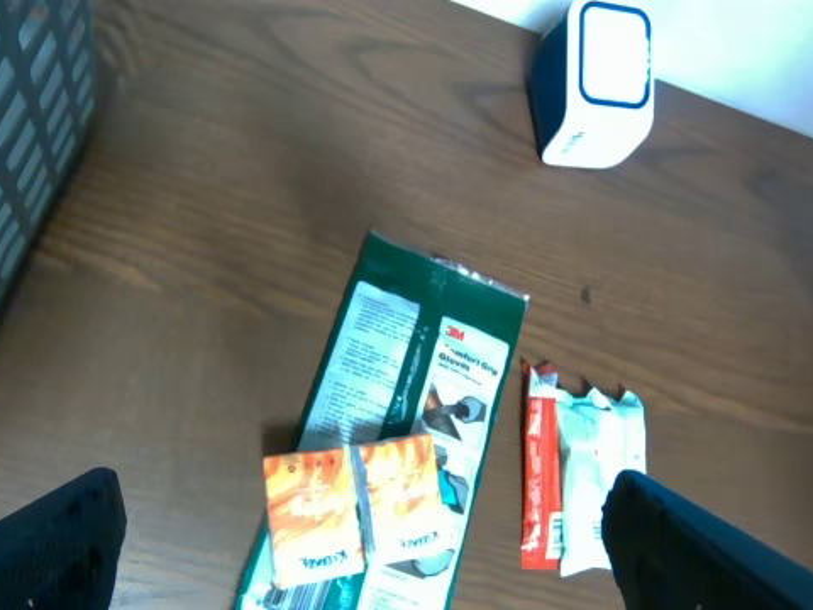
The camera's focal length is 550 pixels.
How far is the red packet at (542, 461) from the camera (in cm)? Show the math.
True span ~ 14.8 cm
Edge pixels: (542, 365), (542, 568)
Span in the image = 568 - 365 = 203 px
Distance = focal length * true span / span in the image = 550 * 14.8 / 203 = 40.1 cm
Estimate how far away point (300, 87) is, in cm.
45.9
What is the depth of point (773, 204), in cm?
56.9
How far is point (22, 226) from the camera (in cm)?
32.6
